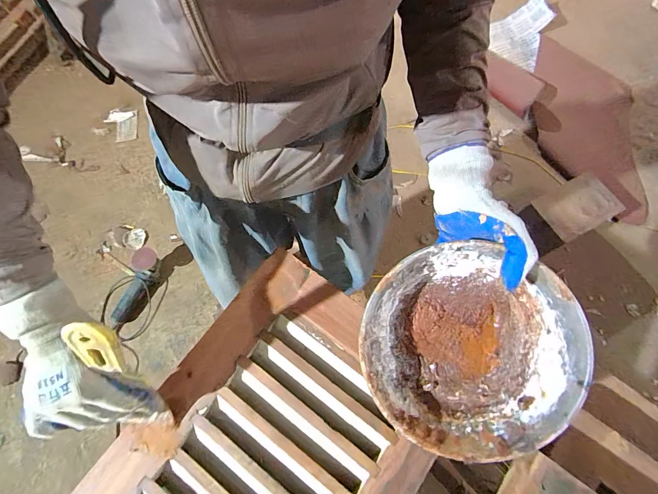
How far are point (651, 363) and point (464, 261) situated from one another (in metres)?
1.442

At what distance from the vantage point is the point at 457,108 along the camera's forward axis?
12.70 inches

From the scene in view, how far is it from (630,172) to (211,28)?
1.943m

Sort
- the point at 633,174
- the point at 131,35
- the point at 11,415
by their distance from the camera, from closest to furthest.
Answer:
the point at 131,35, the point at 11,415, the point at 633,174

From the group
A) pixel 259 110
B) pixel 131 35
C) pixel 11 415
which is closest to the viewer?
pixel 131 35

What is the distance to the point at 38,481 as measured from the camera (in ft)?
3.385

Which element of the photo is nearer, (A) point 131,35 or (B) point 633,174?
(A) point 131,35

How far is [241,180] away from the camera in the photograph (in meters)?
0.381

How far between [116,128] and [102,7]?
65.78 inches

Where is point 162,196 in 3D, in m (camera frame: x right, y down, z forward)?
(-0.708, -0.215, 1.387)

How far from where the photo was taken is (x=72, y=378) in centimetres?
30.7

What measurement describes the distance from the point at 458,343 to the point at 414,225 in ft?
3.332

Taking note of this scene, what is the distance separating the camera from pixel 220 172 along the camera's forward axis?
374mm

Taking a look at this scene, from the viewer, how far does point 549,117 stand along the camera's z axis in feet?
5.111

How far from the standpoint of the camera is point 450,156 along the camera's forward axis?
336 mm

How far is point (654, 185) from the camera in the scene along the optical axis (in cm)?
139.9

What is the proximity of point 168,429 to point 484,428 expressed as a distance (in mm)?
365

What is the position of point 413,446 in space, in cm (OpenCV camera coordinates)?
(10.2, 24.2, 39.5)

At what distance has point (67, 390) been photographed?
30.4 cm

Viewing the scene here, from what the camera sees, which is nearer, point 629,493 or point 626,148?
point 629,493

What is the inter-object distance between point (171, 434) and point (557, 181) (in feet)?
5.234

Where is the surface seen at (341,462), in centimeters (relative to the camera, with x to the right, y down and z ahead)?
(1.6, 26.6, 40.3)
